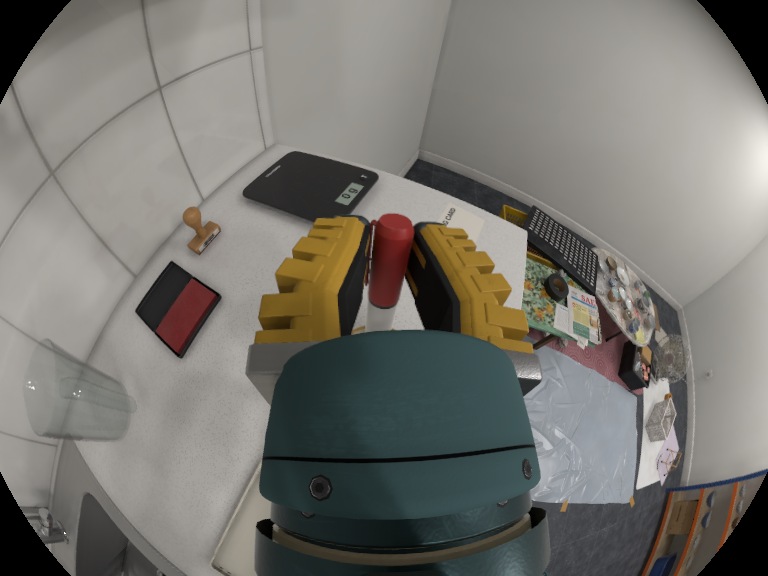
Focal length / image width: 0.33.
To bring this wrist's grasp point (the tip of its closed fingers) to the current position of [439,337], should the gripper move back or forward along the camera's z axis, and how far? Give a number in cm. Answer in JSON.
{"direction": "back", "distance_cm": 7.1}

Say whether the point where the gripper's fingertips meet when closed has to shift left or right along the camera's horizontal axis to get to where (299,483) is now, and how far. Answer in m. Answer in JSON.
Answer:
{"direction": "left", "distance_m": 0.016}

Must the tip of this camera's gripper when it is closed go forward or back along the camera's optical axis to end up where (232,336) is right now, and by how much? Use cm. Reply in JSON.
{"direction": "forward", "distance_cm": 17.5}

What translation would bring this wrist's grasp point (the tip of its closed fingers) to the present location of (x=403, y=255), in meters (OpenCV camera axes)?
(0.006, -0.001, -0.004)

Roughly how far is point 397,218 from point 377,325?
0.066m

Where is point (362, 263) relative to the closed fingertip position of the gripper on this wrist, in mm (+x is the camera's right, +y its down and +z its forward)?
(-11, 4, -22)

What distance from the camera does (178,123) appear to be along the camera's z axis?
0.265m

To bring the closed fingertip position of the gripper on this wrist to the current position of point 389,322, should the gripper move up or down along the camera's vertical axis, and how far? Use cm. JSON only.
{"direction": "down", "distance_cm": 3.3}

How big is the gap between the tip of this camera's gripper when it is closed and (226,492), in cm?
32.4

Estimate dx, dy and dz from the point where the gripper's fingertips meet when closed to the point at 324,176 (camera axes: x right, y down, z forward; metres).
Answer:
(-0.114, -0.195, 0.322)

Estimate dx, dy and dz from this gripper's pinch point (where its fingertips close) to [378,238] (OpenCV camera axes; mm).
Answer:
(-5, -8, -8)

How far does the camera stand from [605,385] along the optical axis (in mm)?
1209

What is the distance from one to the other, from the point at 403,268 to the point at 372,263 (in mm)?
15

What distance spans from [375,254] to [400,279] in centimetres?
1.9

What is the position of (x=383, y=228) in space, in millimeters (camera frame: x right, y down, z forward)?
(0, -25, 106)

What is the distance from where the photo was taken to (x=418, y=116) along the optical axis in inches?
62.74

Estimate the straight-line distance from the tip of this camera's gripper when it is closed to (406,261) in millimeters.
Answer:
8

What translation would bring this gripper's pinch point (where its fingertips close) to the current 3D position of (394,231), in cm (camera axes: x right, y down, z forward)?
(0.2, -1.0, -1.3)

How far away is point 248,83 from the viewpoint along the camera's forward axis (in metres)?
0.347

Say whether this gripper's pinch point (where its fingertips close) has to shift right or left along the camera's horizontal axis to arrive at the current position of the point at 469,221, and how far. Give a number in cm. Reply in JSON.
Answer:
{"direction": "right", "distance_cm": 15.5}
